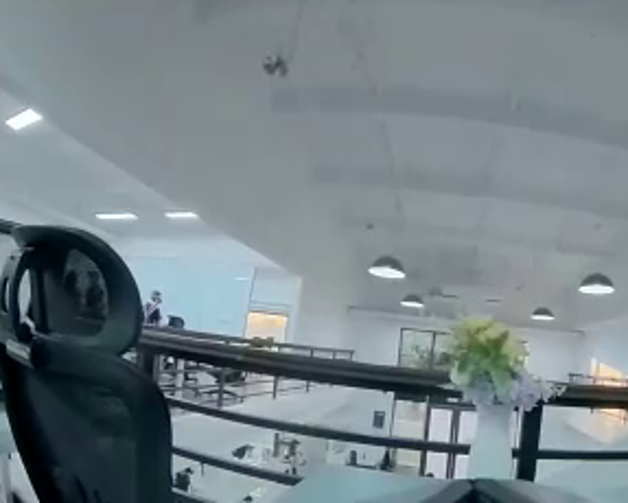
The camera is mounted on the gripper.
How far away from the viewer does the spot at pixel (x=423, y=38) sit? 266.2 centimetres
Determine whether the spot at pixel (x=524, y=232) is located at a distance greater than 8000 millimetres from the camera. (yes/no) no
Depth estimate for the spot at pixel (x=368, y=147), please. 445.5 centimetres
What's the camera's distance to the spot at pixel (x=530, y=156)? 343.8 centimetres
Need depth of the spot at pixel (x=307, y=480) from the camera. 67.5 centimetres
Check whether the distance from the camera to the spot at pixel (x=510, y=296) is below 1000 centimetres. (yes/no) yes
